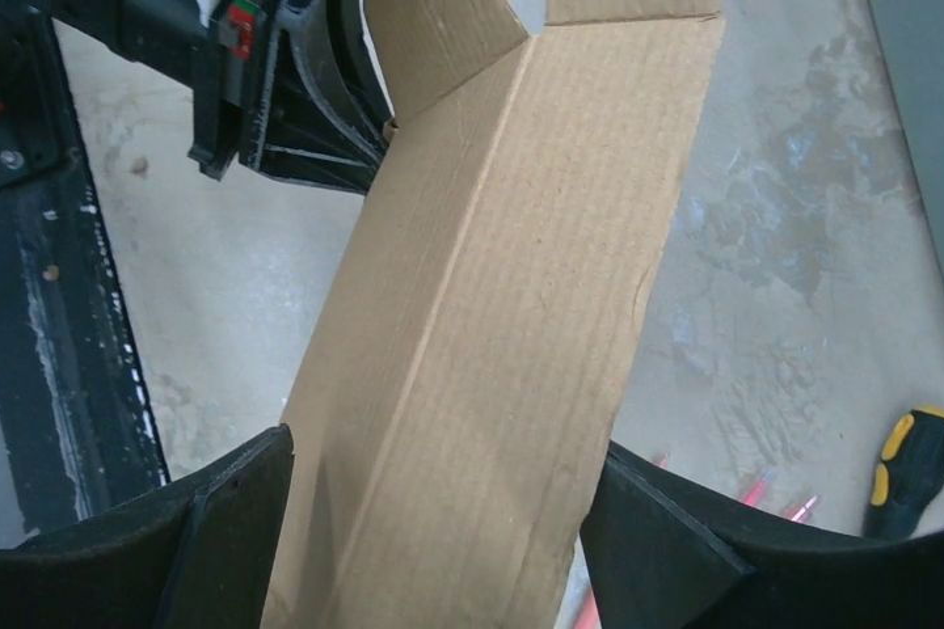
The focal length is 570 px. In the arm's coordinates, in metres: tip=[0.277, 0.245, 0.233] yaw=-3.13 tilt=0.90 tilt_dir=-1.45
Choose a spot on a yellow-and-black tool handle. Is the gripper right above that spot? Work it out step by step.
Yellow-and-black tool handle: pixel (913, 459)
Going straight down, the gripper lands at: (429, 422)
Gap right in the image ≈ 0.235 m
Gap up in the image ≈ -0.035 m
Image right, in the arm's axes = (cos(yaw), sin(yaw)) = (cos(-3.13), sin(-3.13)) = (-1.000, -0.012)
Image up, in the arm's axes = (-sin(yaw), cos(yaw)) = (0.012, -1.000)
Move = gap right × image right + gap up × image up = 0.235 × (-1.000, -0.012) + (-0.035) × (0.012, -1.000) = (-0.235, 0.032) m
Goal = tip + move = (0.277, 0.245) + (-0.235, 0.032) = (0.042, 0.277) m
Distance to move = √((-0.235)² + 0.032²) = 0.237 m
Lined up (within 0.02 m)? 0.237 ≥ 0.02, so no
